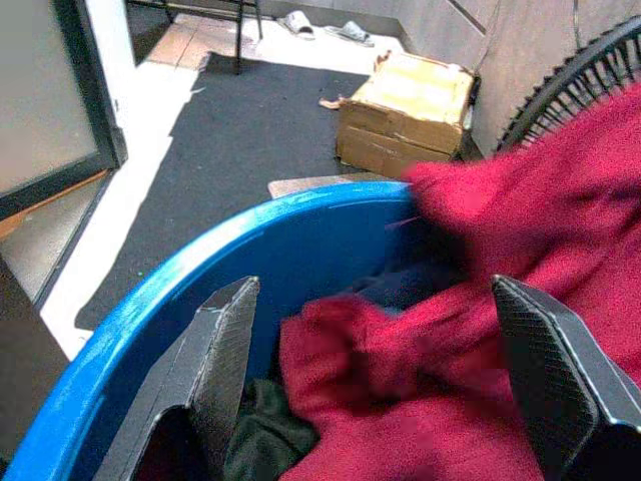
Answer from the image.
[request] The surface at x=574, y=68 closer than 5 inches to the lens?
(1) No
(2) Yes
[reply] 1
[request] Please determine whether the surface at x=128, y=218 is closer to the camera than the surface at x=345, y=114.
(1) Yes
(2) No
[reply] 1
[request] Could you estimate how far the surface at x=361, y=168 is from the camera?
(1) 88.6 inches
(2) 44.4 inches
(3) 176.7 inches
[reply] 2
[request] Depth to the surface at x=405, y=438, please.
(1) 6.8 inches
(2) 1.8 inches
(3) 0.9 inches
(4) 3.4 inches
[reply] 1
